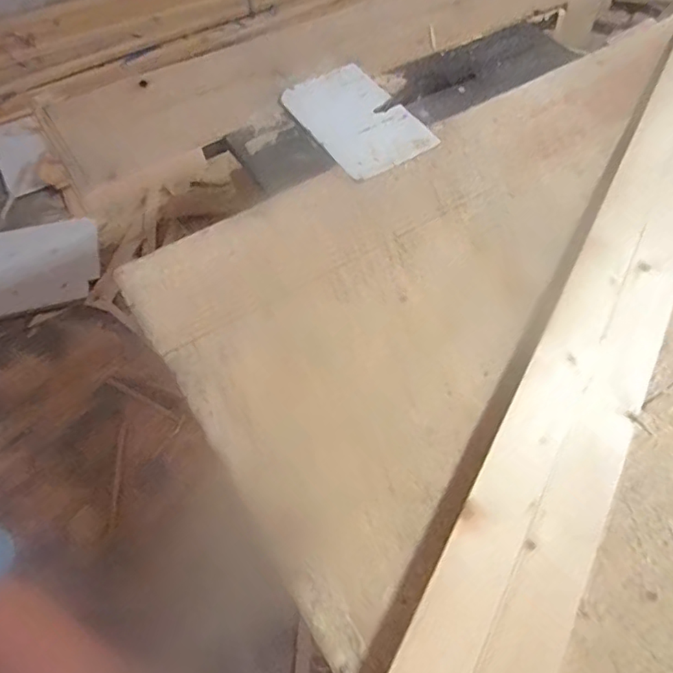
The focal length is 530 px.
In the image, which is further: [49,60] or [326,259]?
[49,60]

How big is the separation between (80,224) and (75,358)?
19.22 inches

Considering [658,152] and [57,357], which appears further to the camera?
[57,357]

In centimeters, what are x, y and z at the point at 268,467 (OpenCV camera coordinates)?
(-7.7, 14.8, 59.6)

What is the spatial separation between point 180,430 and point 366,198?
3.141ft

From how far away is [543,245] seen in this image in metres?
0.734

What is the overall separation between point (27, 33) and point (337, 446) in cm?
262.4

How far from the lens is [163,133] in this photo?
850mm

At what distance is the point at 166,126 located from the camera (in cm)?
85.1

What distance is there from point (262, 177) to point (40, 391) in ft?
3.665

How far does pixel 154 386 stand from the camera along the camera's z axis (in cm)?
151.9

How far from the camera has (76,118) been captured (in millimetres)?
899

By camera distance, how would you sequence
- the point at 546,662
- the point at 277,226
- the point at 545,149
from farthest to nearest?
the point at 545,149
the point at 277,226
the point at 546,662

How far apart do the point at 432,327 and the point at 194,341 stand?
30.2cm

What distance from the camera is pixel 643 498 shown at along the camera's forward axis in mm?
569

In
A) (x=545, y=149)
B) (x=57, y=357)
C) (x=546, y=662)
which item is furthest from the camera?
(x=57, y=357)

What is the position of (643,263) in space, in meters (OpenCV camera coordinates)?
(0.397, -0.095, 0.681)

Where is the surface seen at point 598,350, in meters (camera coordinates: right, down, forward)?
(0.309, 0.017, 0.620)

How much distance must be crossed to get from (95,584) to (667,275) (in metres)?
1.407

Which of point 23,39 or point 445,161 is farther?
point 23,39

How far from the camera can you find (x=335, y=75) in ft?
2.967

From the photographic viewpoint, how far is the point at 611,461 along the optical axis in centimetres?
54.3

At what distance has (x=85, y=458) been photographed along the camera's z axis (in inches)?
56.46
